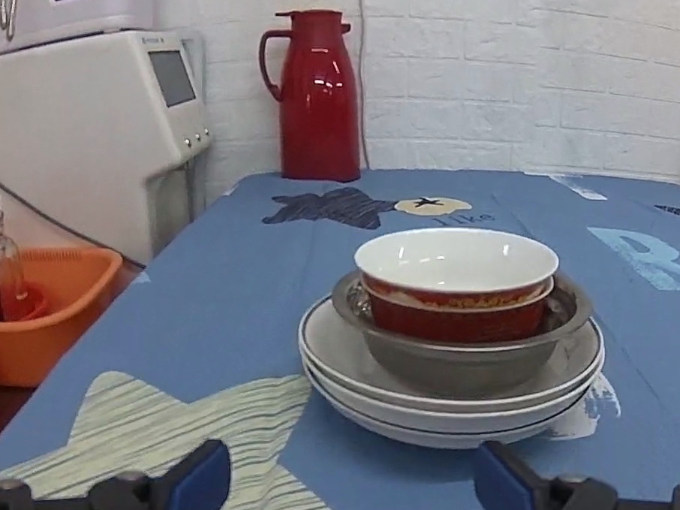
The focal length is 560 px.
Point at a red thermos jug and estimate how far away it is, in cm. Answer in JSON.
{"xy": [317, 95], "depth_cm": 85.3}
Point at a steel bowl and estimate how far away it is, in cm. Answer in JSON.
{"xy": [442, 369], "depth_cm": 27.7}
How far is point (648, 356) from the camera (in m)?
0.377
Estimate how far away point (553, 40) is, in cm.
91.0
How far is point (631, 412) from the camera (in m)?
0.316
